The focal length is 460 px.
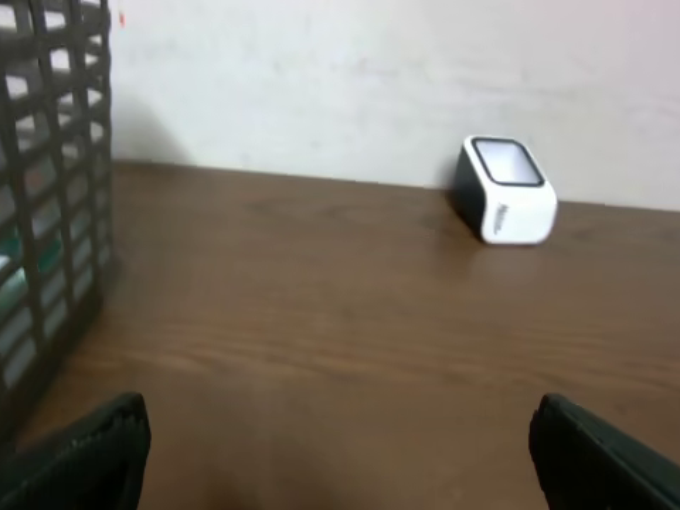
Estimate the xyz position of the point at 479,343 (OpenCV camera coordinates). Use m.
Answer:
(0.113, 0.072, 0.373)

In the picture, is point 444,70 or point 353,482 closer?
point 353,482

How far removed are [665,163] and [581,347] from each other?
1.321ft

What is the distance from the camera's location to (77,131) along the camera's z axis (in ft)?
0.837

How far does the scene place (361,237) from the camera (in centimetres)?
49.7

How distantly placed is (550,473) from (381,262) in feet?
1.217

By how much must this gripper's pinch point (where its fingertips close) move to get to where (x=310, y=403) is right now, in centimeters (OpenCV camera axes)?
(-1.7, 6.3, 20.7)

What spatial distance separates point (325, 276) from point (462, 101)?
1.010 feet

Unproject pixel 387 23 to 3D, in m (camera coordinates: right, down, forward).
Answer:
(0.054, -0.265, 0.525)

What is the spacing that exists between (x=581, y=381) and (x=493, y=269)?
0.494ft

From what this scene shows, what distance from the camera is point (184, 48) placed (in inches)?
20.82

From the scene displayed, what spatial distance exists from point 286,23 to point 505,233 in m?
0.341

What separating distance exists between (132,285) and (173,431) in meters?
0.155

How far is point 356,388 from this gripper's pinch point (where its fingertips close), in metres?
0.230

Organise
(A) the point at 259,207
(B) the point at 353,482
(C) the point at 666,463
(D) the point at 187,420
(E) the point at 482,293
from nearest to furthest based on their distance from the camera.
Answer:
1. (C) the point at 666,463
2. (B) the point at 353,482
3. (D) the point at 187,420
4. (E) the point at 482,293
5. (A) the point at 259,207

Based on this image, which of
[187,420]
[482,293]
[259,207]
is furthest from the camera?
[259,207]

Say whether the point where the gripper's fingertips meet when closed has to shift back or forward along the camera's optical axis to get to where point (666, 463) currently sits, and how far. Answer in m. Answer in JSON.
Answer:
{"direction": "back", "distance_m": 0.030}

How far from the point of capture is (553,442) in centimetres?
8.7

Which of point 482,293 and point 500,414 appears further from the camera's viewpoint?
point 482,293

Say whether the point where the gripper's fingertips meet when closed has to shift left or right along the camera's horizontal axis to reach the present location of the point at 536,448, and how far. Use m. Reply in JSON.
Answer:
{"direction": "right", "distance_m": 0.042}

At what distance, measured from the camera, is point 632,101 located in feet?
1.913

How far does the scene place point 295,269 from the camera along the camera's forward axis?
0.429 m

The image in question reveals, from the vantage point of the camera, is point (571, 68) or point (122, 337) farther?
point (571, 68)

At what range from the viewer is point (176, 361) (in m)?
0.317

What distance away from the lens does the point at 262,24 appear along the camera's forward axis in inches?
20.45

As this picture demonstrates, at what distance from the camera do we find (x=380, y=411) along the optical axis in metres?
0.303

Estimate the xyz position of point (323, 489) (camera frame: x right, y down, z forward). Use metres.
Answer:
(-0.009, 0.130, 0.253)
